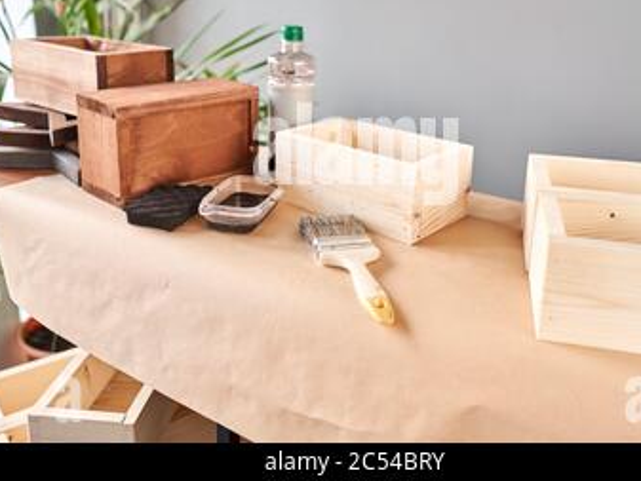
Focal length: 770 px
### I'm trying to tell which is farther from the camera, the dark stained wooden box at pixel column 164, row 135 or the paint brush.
dark stained wooden box

